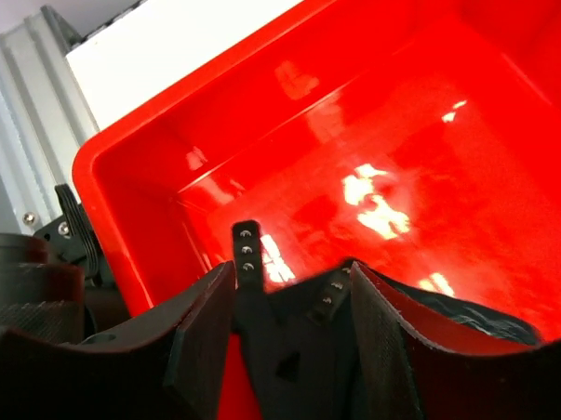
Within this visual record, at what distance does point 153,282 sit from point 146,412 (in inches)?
5.30

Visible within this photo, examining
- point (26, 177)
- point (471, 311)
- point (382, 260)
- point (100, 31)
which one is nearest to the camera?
point (471, 311)

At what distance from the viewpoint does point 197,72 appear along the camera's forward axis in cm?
21.0

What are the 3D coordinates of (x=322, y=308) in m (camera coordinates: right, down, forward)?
(0.025, 0.059, 0.219)

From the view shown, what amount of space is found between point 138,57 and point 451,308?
1.011 ft

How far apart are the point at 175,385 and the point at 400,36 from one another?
251 mm

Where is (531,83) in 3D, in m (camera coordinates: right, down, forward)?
(0.161, -0.081, 0.228)

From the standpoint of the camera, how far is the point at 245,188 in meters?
0.26

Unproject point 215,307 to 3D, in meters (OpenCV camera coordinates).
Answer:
(-0.020, 0.029, 0.111)

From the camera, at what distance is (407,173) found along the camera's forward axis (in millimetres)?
236

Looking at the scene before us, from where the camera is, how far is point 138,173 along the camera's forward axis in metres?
0.23

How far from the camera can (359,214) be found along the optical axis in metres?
0.24

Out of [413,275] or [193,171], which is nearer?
[413,275]

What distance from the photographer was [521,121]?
0.744 feet

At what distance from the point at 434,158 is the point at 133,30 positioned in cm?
27.4

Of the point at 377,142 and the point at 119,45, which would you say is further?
the point at 119,45

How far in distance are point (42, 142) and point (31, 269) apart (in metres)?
0.21

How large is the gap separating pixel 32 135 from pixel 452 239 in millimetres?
333

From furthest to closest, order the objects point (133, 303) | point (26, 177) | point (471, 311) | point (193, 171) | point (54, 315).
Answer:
1. point (26, 177)
2. point (193, 171)
3. point (471, 311)
4. point (133, 303)
5. point (54, 315)

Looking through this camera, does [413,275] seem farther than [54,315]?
Yes

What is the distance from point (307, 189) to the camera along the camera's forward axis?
248mm

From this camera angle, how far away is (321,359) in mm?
207

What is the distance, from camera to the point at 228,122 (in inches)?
9.30
